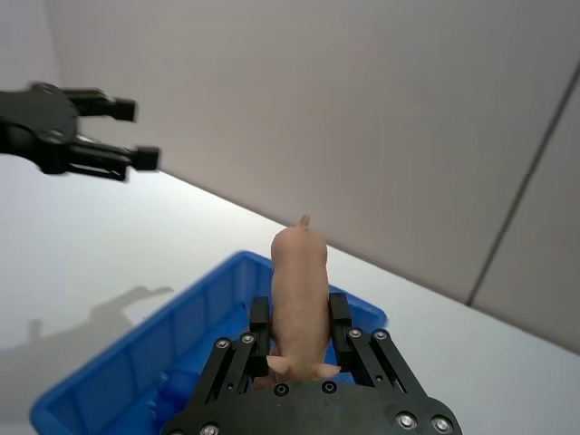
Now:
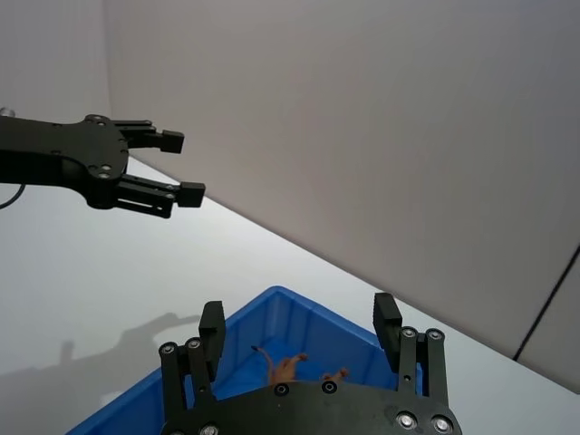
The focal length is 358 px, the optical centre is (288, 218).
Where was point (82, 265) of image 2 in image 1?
[44, 246]
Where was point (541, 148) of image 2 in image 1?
[484, 105]
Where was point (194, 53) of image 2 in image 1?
[145, 23]
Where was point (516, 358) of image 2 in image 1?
[469, 303]
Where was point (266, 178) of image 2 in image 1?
[229, 150]
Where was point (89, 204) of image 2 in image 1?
[42, 171]
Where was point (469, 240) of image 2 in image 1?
[424, 197]
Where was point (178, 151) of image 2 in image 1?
[131, 119]
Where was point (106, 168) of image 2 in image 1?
[55, 132]
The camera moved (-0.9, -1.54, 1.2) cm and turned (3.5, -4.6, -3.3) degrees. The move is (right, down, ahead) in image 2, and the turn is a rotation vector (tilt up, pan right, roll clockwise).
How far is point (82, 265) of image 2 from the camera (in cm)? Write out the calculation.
In image 1: (44, 246)
Lens distortion: small
Without the rotation = (44, 246) rotated by (-3.5, 4.6, 3.3) degrees = (81, 253)
Parallax in y = 253 - 265 = -12 px
Pixels from centre = 253 - 218 = 35 px
Depth = (focal length · move down - pixels from centre · move ahead) / parallax = (358 · (-1.54) - 35 · 1.2) / (-12) = (-551.32 - 42) / (-12) = -593.32 / (-12) = 49.4 cm
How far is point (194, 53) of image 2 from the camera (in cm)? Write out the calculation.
In image 1: (145, 23)
Lens distortion: small
Without the rotation = (145, 23) rotated by (-3.5, 4.6, 3.3) degrees = (191, 49)
Parallax in y = 49 - 53 = -4 px, too small to triangulate
Depth by eye ≈ 63.7 cm
